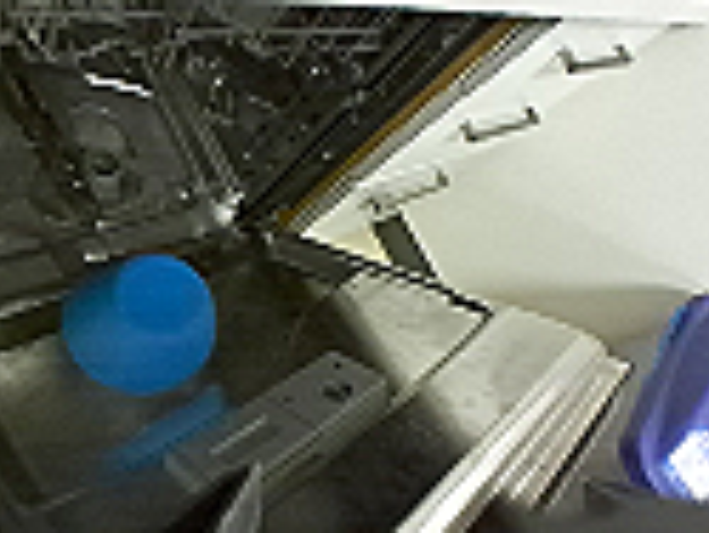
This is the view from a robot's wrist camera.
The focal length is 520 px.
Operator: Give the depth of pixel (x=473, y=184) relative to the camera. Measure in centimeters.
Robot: The camera sees pixel (x=473, y=184) at a depth of 110.0 centimeters.
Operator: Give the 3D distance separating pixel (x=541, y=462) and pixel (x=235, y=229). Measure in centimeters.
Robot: The estimated distance from pixel (x=235, y=229) to pixel (x=541, y=462) is 61.2 centimeters.
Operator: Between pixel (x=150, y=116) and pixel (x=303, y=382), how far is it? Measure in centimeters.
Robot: Straight-line distance, pixel (x=303, y=382) to pixel (x=150, y=116): 62.8 centimeters.
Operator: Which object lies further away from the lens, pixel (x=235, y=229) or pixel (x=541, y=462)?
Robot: Between pixel (x=235, y=229) and pixel (x=541, y=462), the more distant from the lens is pixel (x=235, y=229).
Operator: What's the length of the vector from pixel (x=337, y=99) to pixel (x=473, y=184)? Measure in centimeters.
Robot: The Euclidean distance from pixel (x=337, y=99) to pixel (x=473, y=184) measures 49.8 centimeters.
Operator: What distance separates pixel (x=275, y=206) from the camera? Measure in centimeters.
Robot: Pixel (x=275, y=206) sits 85.4 centimeters from the camera.
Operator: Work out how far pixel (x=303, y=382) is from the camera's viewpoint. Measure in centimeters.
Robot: Relative to the camera, pixel (x=303, y=382) sits at a depth of 46.8 centimeters.
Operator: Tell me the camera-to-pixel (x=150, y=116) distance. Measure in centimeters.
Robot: Along the camera's viewing axis, pixel (x=150, y=116) is 87.4 centimeters out.
